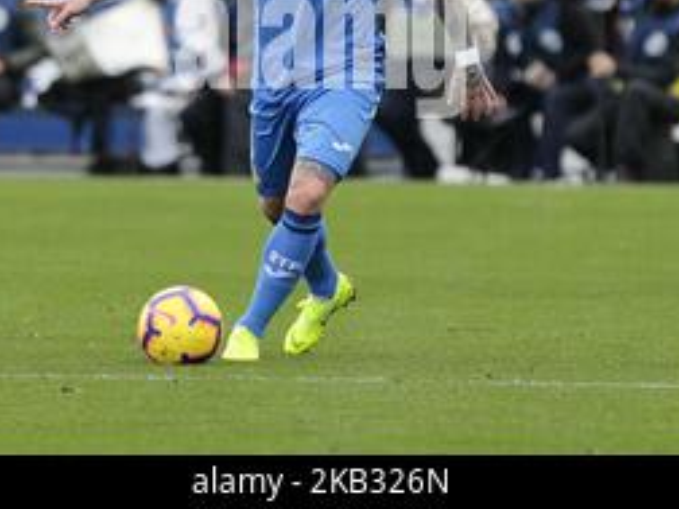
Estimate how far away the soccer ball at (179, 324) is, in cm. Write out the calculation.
Edge pixels: (136, 324), (224, 325)
Real size ~ 31.6 cm
Apparent size = sqrt((224 - 136)**2 + (325 - 324)**2) = 88 px
Focal length ~ 3190 px
Distance = focal length * real size / apparent size = 3190 * 31.6 / 88 = 1145.5 cm
